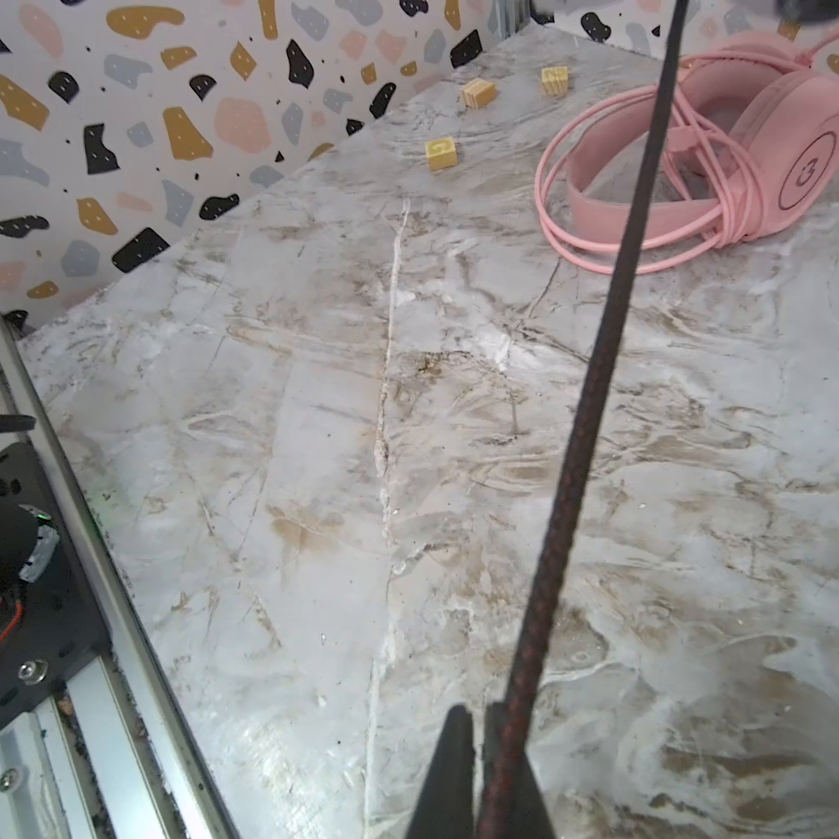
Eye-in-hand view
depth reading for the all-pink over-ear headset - 34.4 centimetres
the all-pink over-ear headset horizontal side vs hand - Right
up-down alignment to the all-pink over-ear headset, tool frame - Up: 9.3 centimetres
